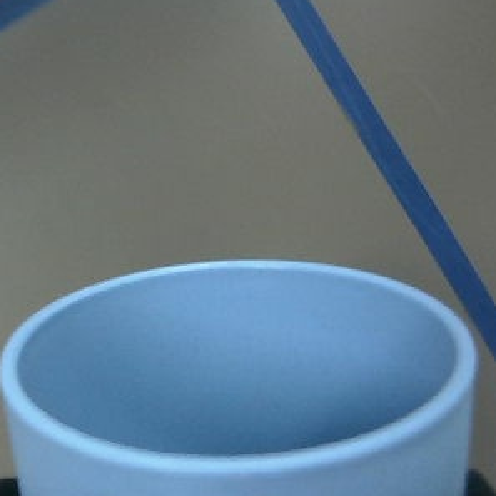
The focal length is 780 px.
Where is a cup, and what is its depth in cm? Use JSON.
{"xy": [242, 431], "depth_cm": 18.6}
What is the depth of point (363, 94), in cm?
26.6
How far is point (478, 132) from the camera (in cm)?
26.9
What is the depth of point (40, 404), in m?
0.158
